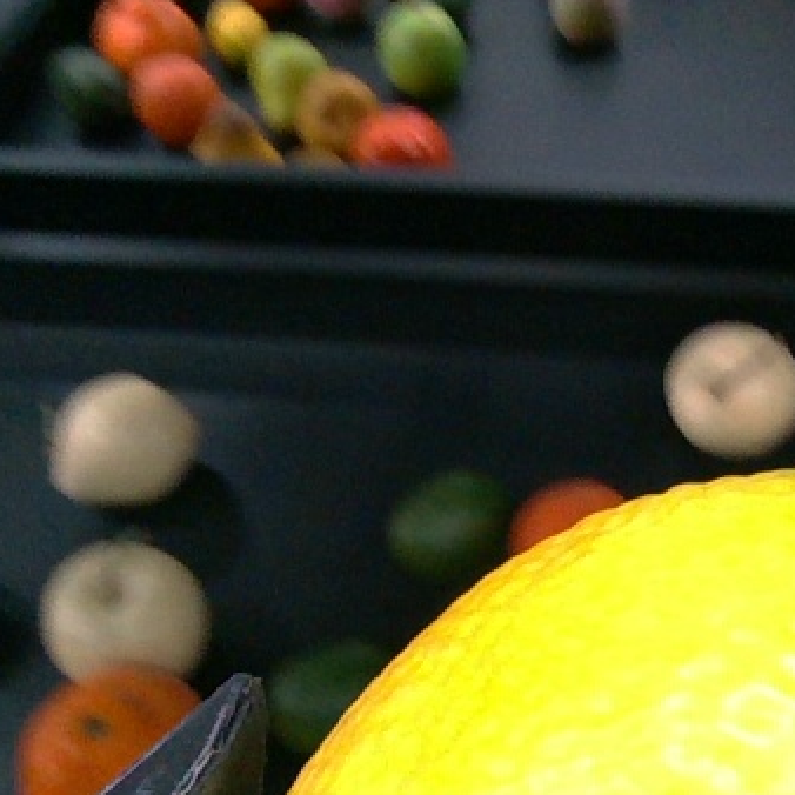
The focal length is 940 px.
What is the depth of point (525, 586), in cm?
7.7
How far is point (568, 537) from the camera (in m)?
0.081
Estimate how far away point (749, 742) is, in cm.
6.2
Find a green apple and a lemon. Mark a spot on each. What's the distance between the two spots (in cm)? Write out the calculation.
Green apple: pixel (412, 48), depth ≈ 87.6 cm
Lemon: pixel (727, 782), depth ≈ 6.1 cm
Gap in the image plane ≈ 45.6 cm
Depth gap = 87.6 - 6.1 = 81.5 cm
Straight-line distance = sqrt(gap in the image plane^2 + depth gap^2) = sqrt(45.6^2 + 81.5^2) = 93.4 cm
